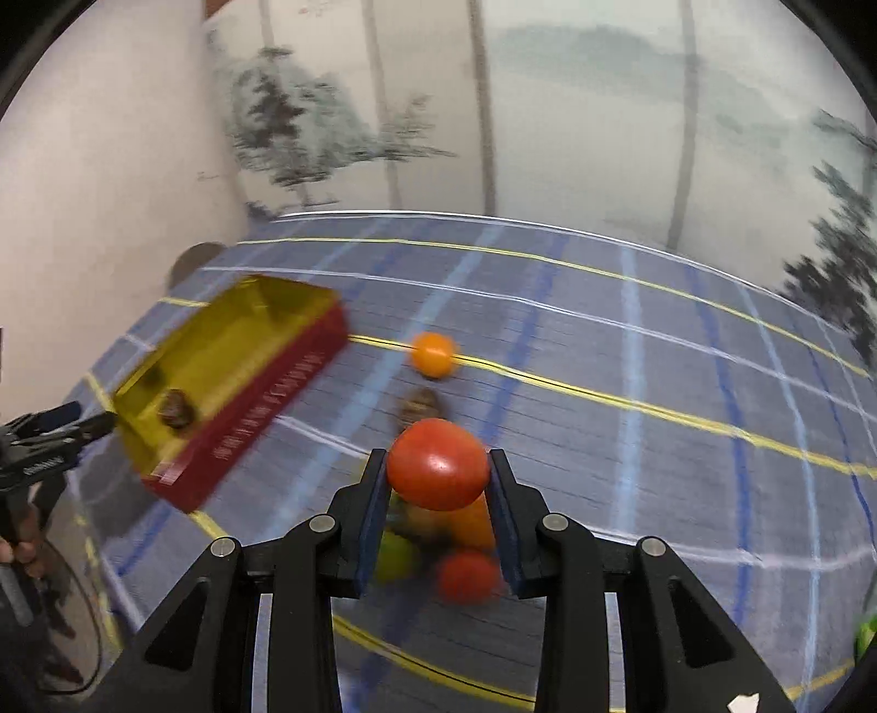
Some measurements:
> Determine whether the red-orange tomato near column 437, row 464 is narrower than 2 cm. True or false?
False
> Need the farther of the red-orange tomato near column 437, row 464 and the red fruit near column 470, row 577 from the camera.
The red fruit
> In three-dimensional space, how far apart are the red fruit near column 470, row 577 and the red-orange tomato near column 437, row 464?
Approximately 8.5 cm
